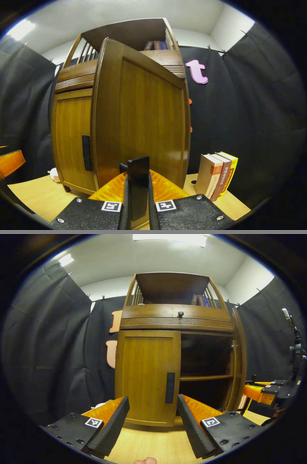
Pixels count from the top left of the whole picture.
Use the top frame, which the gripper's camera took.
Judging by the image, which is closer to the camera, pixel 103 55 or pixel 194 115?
pixel 103 55

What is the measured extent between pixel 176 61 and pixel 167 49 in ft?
1.34

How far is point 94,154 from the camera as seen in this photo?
12.6 centimetres

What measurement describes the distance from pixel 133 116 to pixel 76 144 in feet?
1.01

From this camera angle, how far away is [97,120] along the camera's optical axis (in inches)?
5.32

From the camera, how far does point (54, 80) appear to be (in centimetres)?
98.3

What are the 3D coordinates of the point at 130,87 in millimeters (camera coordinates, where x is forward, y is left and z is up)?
(189, 38, 54)

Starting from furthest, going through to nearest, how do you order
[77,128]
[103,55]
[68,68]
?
1. [68,68]
2. [77,128]
3. [103,55]

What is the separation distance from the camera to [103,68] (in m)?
0.15

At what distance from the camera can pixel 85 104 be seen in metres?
0.35

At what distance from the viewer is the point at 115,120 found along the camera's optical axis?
0.528 ft

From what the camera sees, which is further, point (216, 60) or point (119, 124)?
point (216, 60)

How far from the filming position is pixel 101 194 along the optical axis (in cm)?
7.4

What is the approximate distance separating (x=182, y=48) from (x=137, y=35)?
63.1 cm

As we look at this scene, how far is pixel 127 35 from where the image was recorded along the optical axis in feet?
2.14

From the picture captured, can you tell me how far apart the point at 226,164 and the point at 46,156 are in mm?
1570

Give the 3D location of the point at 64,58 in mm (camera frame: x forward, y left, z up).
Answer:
(1156, 1346, 1042)
